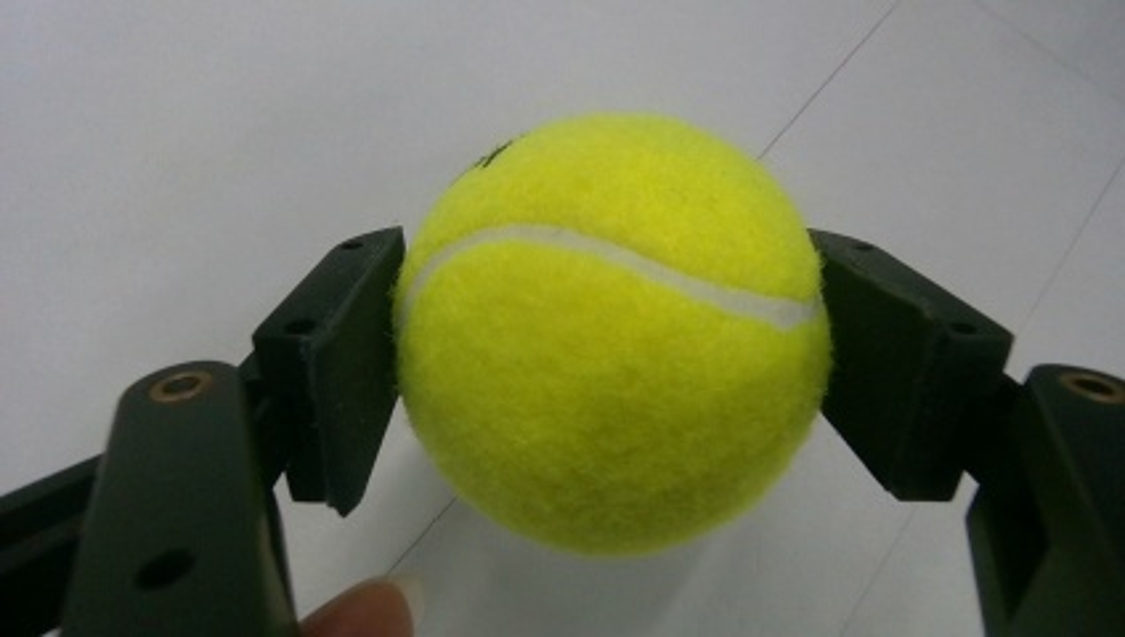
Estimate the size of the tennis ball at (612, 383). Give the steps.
Actual span ≈ 6.5 cm
Endpoints: (612, 115), (612, 553)
Span in pixels = 553 - 115 = 438 px
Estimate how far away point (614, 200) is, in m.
0.076
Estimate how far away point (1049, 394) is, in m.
0.069
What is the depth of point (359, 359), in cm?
8.6
